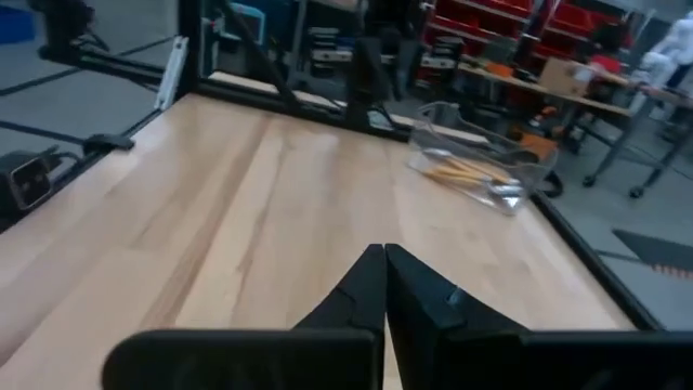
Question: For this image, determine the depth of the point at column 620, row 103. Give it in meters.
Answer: 3.253 m

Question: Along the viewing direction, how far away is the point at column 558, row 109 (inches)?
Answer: 128.7 in

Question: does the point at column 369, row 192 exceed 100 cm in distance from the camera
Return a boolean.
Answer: false

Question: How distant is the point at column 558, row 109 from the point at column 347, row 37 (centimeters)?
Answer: 351.1 cm

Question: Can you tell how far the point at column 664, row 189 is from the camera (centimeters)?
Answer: 406.9 cm

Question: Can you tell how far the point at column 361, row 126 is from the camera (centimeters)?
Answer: 75.2 cm

